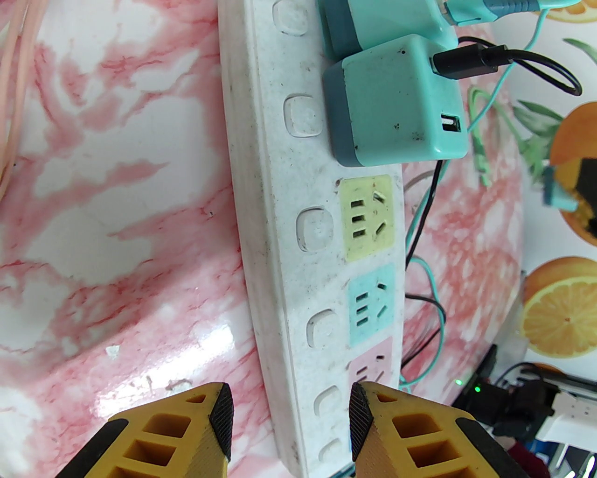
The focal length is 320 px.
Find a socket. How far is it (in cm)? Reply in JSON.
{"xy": [365, 198], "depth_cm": 13.0}
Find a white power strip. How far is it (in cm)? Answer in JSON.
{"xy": [322, 226], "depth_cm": 11.5}
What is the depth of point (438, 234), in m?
0.23
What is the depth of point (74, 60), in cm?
8.0
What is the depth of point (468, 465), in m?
0.04
